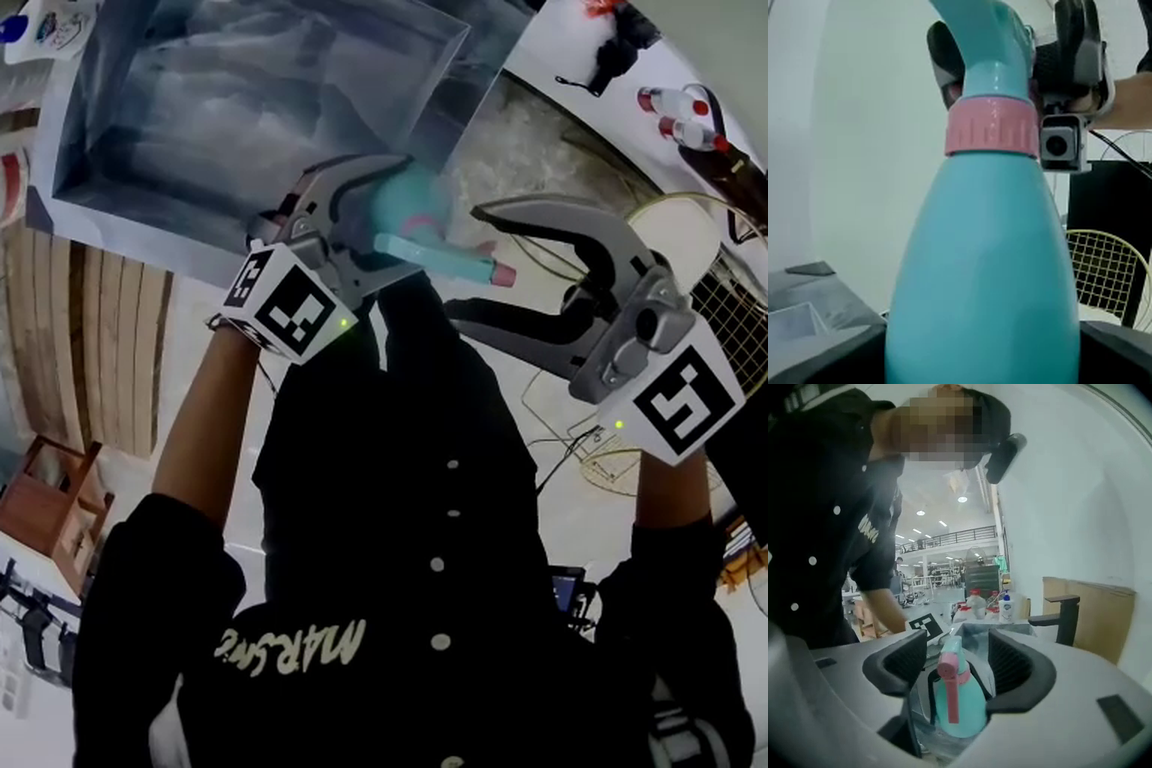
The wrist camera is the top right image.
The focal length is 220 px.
wondering how long the pink collar seen at <993, 125> is
Report lengths in m. Leave out the unit.
0.035

In this picture, how far from the camera is the teal plastic spray bottle seen at <987, 325>? Report lengths in m. Leave out the unit.
0.062

please estimate depth for the pink collar seen at <993, 125>
Report lengths in m. Leave out the unit.
0.075

